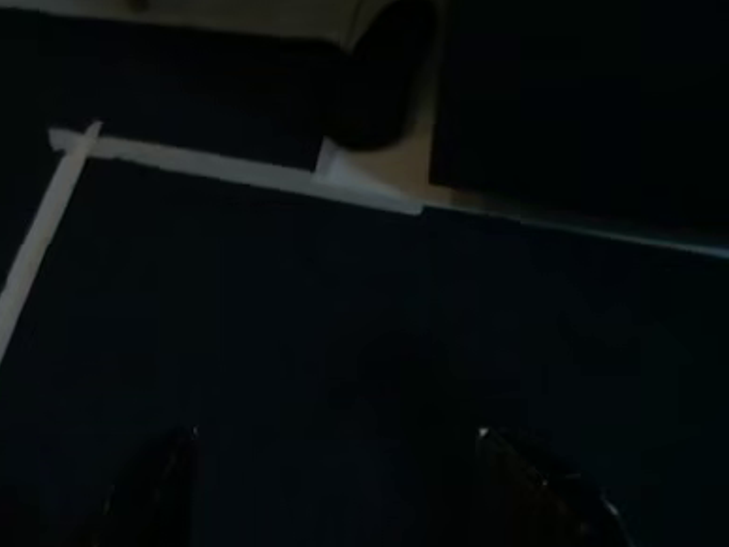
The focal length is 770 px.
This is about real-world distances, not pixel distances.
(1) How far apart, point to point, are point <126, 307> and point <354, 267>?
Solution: ~23.1 centimeters
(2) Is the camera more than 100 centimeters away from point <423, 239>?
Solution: No
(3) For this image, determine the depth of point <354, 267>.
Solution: ~77.1 centimeters
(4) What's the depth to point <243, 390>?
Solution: ~71.1 centimeters
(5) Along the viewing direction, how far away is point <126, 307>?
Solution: ~75.1 centimeters
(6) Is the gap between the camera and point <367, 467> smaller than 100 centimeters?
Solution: Yes
